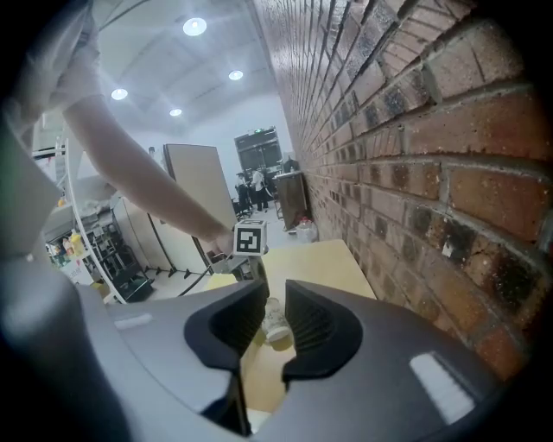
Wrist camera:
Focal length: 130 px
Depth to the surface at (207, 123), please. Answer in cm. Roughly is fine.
443cm.

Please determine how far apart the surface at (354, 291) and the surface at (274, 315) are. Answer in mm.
243mm.

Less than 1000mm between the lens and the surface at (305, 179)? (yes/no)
No.

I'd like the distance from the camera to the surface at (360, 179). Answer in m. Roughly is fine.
0.31m.

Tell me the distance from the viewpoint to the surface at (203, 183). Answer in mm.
1689mm.

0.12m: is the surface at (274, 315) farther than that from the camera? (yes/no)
Yes.

